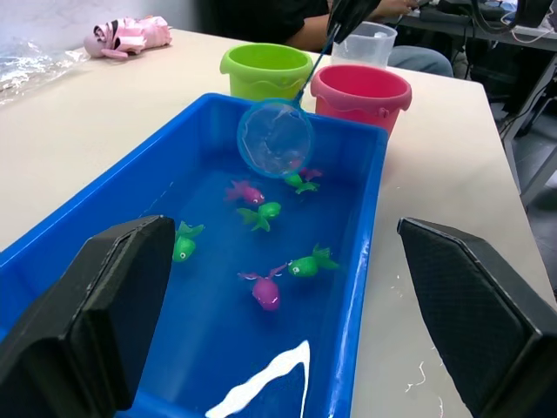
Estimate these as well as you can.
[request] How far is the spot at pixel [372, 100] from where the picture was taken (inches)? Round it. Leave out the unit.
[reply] 15
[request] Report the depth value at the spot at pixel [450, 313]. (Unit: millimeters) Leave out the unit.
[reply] 75
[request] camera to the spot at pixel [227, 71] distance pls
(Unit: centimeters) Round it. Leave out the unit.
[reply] 45
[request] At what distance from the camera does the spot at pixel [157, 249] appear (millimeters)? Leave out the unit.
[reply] 82
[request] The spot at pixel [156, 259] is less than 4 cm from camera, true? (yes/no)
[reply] no
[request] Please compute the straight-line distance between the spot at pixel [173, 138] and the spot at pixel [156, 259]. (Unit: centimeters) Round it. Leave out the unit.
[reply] 27
